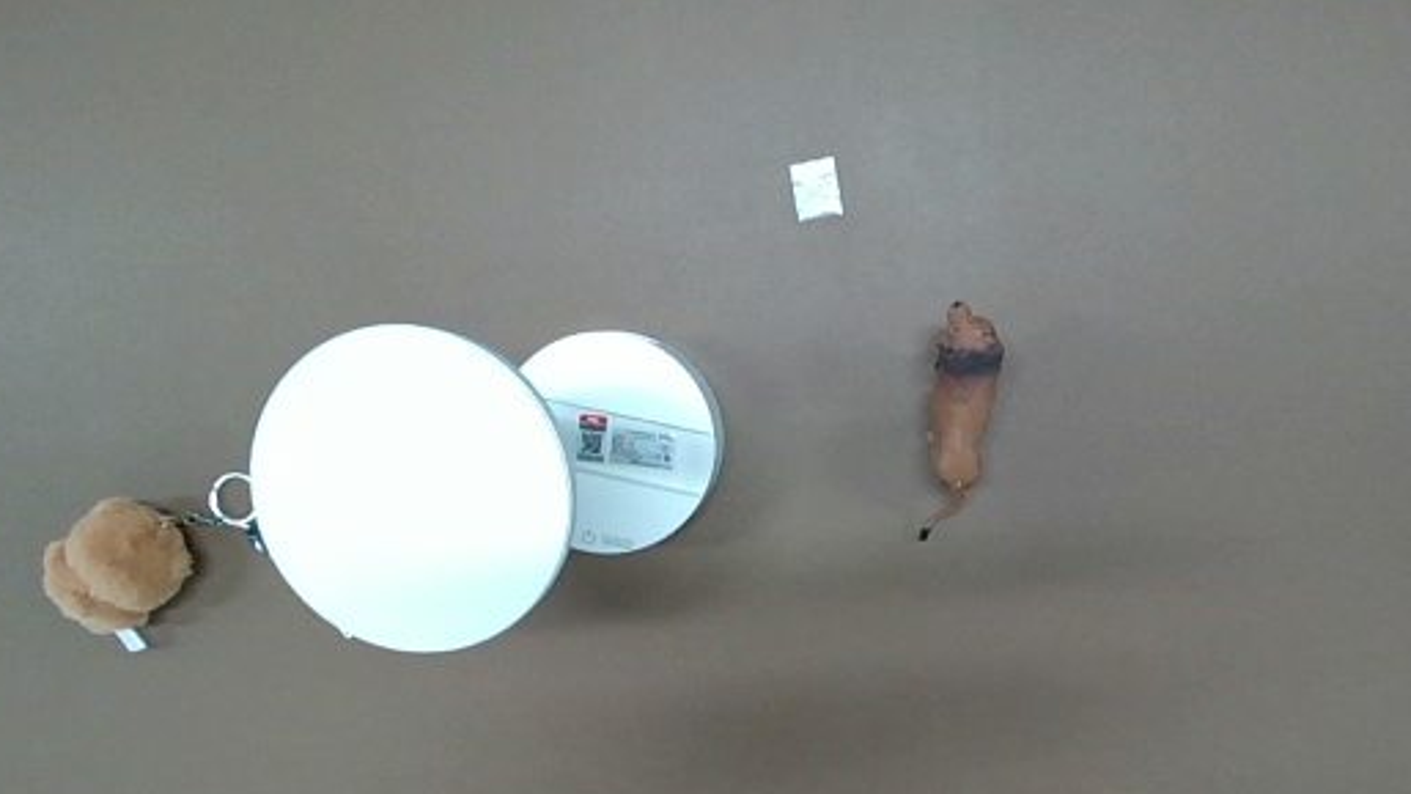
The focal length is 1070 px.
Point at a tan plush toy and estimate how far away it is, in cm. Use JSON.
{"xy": [122, 561], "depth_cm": 57.8}
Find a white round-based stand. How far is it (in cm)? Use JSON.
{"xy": [635, 410], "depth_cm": 55.8}
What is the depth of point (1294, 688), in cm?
59.8
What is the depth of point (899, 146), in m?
0.556
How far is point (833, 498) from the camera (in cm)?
59.1
